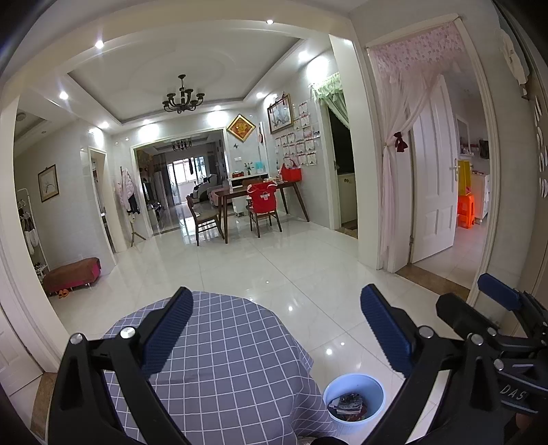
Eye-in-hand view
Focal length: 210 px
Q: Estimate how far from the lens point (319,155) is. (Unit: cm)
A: 288
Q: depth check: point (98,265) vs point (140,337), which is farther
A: point (98,265)
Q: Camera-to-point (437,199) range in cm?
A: 165
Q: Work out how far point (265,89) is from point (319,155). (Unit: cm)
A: 189
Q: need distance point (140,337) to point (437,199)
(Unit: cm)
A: 234
